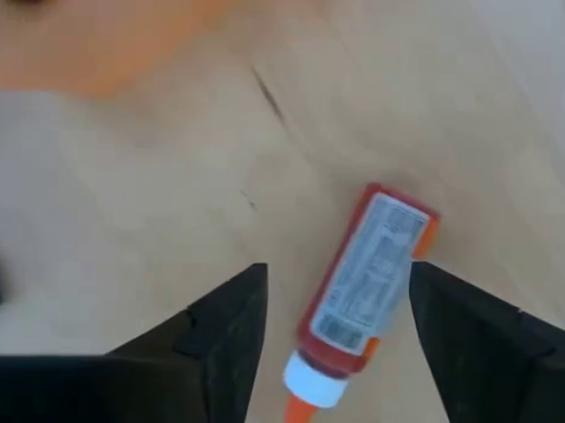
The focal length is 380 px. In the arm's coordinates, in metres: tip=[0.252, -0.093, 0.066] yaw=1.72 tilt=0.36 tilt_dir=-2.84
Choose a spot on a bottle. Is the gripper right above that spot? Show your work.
Bottle: at (393, 226)
Where the gripper would land: (340, 263)
Error right in the picture ≈ 0.020 m
Error up in the picture ≈ 0.014 m
Picture right, in the arm's axes = (cos(yaw), sin(yaw)) = (cos(1.72), sin(1.72)) = (-0.149, 0.989)
Picture up, in the arm's axes = (-sin(yaw), cos(yaw)) = (-0.989, -0.149)
Move = error right × picture right + error up × picture up = 0.020 × (-0.149, 0.989) + 0.014 × (-0.989, -0.149) = (-0.017, 0.018) m
New position = tip + move = (0.252, -0.093) + (-0.017, 0.018) = (0.235, -0.075) m
Distance to move = √((-0.017)² + 0.018²) = 0.025 m
Lined up (within 0.02 m)? 0.025 ≥ 0.02, so no
